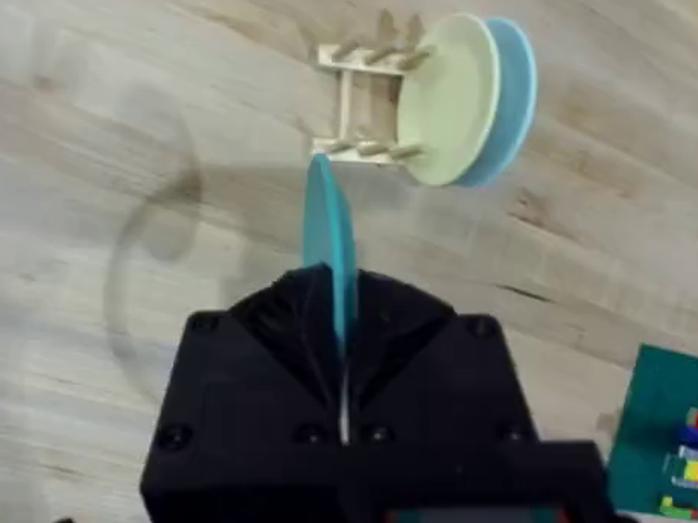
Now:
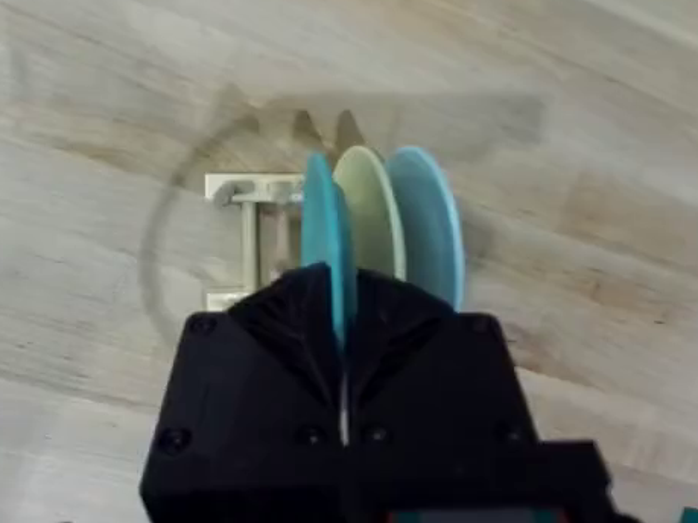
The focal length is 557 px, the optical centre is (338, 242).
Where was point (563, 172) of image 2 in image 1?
[561, 76]
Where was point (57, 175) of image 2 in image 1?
[201, 38]
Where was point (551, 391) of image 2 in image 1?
[550, 244]
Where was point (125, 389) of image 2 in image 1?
[240, 217]
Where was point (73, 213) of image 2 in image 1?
[212, 70]
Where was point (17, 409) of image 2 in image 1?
[154, 228]
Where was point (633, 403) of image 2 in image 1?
[606, 258]
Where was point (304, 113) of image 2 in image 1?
[386, 11]
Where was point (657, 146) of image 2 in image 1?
[623, 64]
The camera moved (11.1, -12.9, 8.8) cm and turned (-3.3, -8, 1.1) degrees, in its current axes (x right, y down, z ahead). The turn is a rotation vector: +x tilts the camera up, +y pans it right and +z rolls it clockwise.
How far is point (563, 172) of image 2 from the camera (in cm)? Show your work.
In image 1: (561, 76)
Lens distortion: small
Without the rotation = (561, 76) rotated by (3.3, 8, -1.1) degrees = (659, 22)
Disparity in y = 22 - 172 = -150 px
Pixels from centre = 22 - 242 = -220 px
Depth = (focal length * move down - pixels from centre * move ahead) / disparity = (557 * (-12.9) - (-220) * 8.8) / (-150) = (-7185.3 - (-1936)) / (-150) = -5249.3 / (-150) = 35.0 cm
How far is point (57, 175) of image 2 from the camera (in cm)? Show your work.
In image 1: (201, 38)
Lens distortion: small
Without the rotation = (201, 38) rotated by (3.3, 8, -1.1) degrees = (275, 8)
Disparity in x = 275 - 57 = 218 px
Pixels from centre = 275 - 338 = -63 px
Depth = (focal length * move right - pixels from centre * move ahead) / disparity = (557 * 11.1 - (-63) * 8.8) / 218 = (6182.7 - (-554.4)) / 218 = 6737.1 / 218 = 30.9 cm
